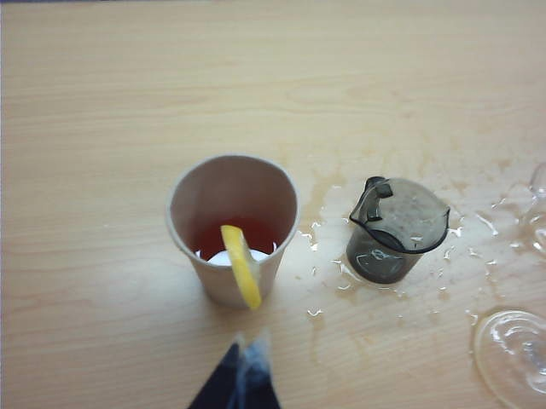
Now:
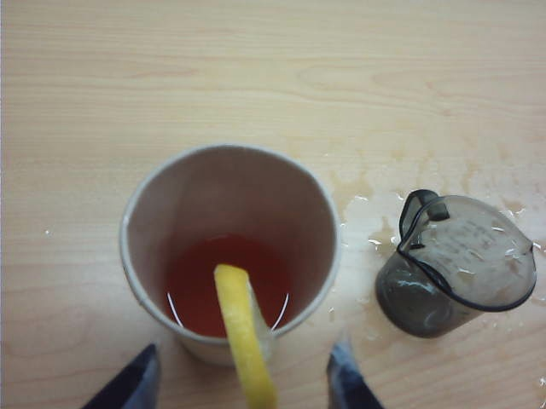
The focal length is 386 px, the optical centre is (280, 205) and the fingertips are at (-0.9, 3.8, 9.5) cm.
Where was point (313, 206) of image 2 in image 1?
[286, 191]
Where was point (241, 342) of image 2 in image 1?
[236, 260]
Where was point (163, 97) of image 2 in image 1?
[182, 121]
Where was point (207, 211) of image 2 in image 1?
[219, 200]
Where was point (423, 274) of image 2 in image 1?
[368, 234]
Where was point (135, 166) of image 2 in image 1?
[165, 174]
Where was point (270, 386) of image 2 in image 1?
[254, 284]
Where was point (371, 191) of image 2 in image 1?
[345, 181]
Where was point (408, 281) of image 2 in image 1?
[364, 242]
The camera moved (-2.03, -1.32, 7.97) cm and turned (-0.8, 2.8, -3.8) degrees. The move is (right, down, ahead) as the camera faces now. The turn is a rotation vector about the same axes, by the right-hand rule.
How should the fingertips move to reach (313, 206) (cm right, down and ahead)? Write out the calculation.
In image 1: (286, 191)
Lens distortion: small
Corrected for the turn = (286, 191) rotated by (0.8, -2.8, 3.8) degrees = (268, 185)
Disparity in x = 268 - 313 = -45 px
Pixels from centre = 268 - 280 = -12 px
Depth = (focal length * move right - pixels from centre * move ahead) / disparity = (386 * (-2.03) - (-12) * 7.97) / (-45) = (-783.58 - (-95.64)) / (-45) = -687.94 / (-45) = 15.3 cm
Right of the camera = (x - centre x) * depth / focal length = (313 - 280) * 15.3 / 386 = 1.3 cm
Down from the camera = (y - centre y) * depth / focal length = (206 - 205) * 15.3 / 386 = 0.0 cm
From the fingertips = (right, down, depth) - fingertips = (1.3, 0.0, 15.3) - (-0.9, 3.8, 9.5) = (2.2, -3.8, 5.8) cm
Between the fingers? no
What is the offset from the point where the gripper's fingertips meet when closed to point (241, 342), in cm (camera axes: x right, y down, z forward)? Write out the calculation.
In image 1: (236, 260)
Lens distortion: small
Corrected for the turn = (236, 260) rotated by (0.8, -2.8, 3.8) degrees = (213, 251)
Disparity in y = 251 - 342 = -91 px
Pixels from centre = 251 - 205 = 46 px
Depth = (focal length * move down - pixels from centre * move ahead) / disparity = (386 * (-1.32) - 46 * 7.97) / (-91) = (-509.52 - 366.62) / (-91) = -876.14 / (-91) = 9.6 cm
Right of the camera = (x - centre x) * depth / focal length = (241 - 280) * 9.6 / 386 = -1.0 cm
Down from the camera = (y - centre y) * depth / focal length = (342 - 205) * 9.6 / 386 = 3.4 cm
From the fingertips = (right, down, depth) - fingertips = (-1.0, 3.4, 9.6) - (-0.9, 3.8, 9.5) = (-0.1, -0.4, 0.1) cm
Between the fingers? yes
